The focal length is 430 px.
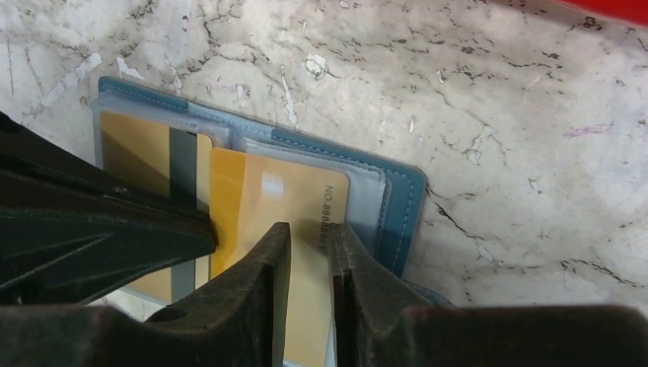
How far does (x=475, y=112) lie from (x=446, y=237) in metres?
0.041

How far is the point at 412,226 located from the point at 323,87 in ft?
0.181

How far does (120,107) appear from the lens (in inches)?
7.41

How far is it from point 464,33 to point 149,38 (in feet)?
0.420

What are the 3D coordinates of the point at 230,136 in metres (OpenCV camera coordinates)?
(-0.036, -0.018, 0.166)

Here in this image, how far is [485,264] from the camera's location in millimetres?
132

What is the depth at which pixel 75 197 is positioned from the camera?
0.473 feet

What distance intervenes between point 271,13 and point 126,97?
0.084 meters

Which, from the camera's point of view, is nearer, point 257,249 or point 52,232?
point 257,249

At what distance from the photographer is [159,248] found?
162 mm

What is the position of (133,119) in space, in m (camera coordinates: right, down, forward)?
(-0.082, -0.027, 0.184)

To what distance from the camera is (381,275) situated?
0.096 meters

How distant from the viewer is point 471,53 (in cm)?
11.7

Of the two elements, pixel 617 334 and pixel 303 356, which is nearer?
pixel 617 334

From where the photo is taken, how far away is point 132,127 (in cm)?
18.4

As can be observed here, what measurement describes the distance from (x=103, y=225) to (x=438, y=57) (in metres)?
0.122

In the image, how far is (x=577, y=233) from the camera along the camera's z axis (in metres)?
0.117

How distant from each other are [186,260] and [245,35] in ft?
0.295

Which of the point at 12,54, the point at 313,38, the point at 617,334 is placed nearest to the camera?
the point at 617,334

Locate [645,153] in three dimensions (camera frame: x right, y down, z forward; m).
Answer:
(0.080, -0.007, 0.104)

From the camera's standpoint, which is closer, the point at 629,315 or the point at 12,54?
the point at 629,315

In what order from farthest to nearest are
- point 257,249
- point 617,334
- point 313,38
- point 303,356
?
point 303,356 → point 313,38 → point 257,249 → point 617,334

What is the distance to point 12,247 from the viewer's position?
0.472 ft
